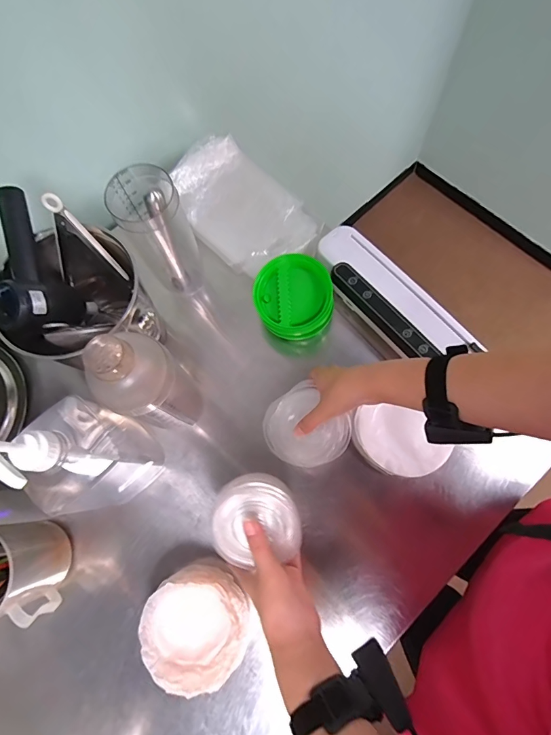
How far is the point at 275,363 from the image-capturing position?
652mm

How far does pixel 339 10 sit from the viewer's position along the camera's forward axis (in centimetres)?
75.8

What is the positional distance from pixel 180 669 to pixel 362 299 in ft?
1.842

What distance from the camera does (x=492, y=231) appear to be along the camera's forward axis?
1.525 m

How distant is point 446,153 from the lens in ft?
4.671

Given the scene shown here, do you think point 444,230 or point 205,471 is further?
point 444,230

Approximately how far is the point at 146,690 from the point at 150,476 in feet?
0.897

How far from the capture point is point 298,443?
1.806 feet

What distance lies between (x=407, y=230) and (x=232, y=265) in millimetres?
1039

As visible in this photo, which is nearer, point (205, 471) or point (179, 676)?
point (179, 676)

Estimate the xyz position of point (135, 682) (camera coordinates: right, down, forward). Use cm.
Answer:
(-18.7, 41.9, 52.4)

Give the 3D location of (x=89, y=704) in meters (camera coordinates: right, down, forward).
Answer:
(-0.247, 0.447, 0.521)

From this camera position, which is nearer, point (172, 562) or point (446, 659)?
point (446, 659)

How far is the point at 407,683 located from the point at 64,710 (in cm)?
50.2

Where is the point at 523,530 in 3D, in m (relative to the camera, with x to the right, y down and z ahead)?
(0.264, 0.174, 0.418)

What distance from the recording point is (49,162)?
748 millimetres

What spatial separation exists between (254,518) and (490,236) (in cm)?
150.1

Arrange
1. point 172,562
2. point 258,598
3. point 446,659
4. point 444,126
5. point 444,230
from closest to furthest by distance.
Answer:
point 258,598 → point 446,659 → point 172,562 → point 444,126 → point 444,230

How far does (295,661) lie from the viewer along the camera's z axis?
0.382 meters

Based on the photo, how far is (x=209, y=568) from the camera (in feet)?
1.735

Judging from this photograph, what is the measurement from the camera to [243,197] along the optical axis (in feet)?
2.319

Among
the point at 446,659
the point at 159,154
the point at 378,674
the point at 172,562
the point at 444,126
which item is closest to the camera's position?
the point at 378,674

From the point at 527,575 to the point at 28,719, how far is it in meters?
0.654
